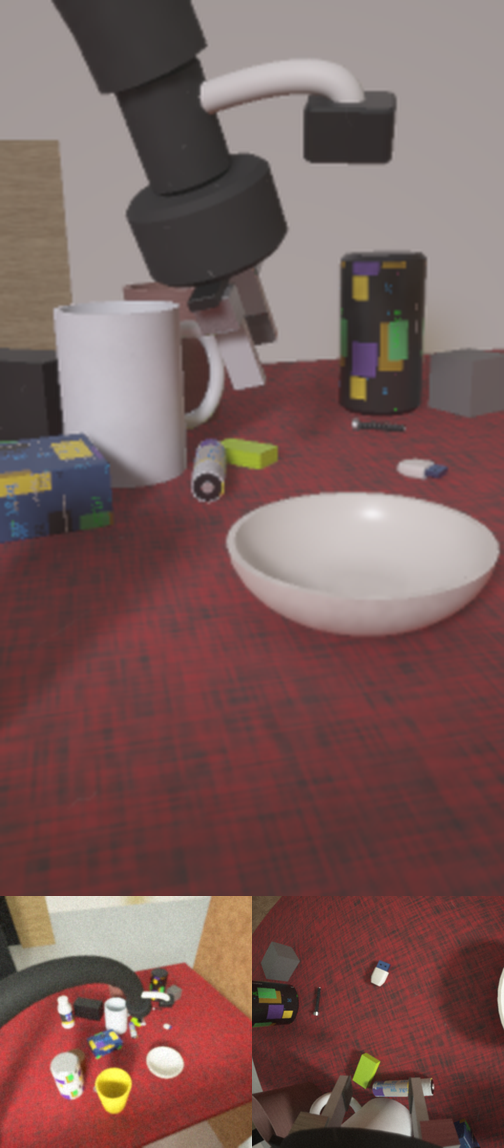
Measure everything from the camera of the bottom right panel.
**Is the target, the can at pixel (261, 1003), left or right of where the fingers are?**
left

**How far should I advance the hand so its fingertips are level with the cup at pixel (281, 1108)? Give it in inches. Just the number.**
1.0

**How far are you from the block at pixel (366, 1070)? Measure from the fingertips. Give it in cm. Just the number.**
8.1

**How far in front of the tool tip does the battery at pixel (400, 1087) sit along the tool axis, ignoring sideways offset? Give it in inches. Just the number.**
1.8

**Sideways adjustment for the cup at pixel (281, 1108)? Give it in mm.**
left: 126

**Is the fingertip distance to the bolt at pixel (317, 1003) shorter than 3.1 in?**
no

